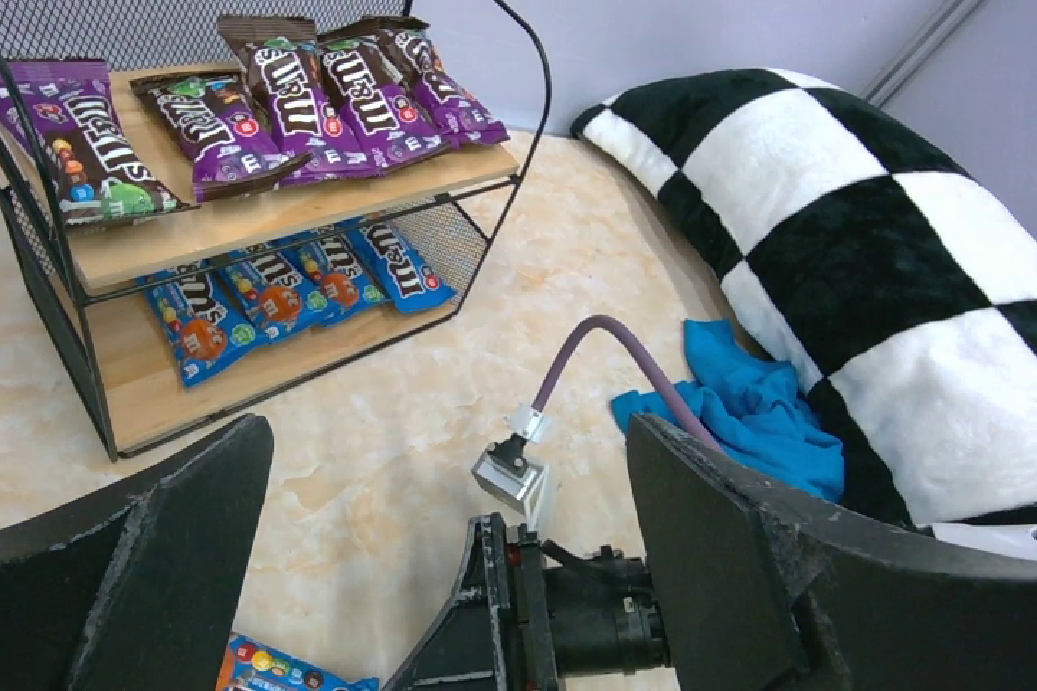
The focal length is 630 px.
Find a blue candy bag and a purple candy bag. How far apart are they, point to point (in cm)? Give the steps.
Blue candy bag: at (211, 334), depth: about 43.3 cm
Purple candy bag: at (270, 42), depth: about 37.9 cm
Offset in the image plane: about 18.7 cm
Depth offset = 43.3 - 37.9 = 5.4 cm
Distance = sqrt(offset in the image plane^2 + depth offset^2) = sqrt(18.7^2 + 5.4^2) = 19.5 cm
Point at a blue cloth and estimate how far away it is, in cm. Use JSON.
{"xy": [741, 396], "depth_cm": 55.9}
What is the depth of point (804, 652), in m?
0.076
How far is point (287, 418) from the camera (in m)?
0.452
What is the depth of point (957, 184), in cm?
59.5
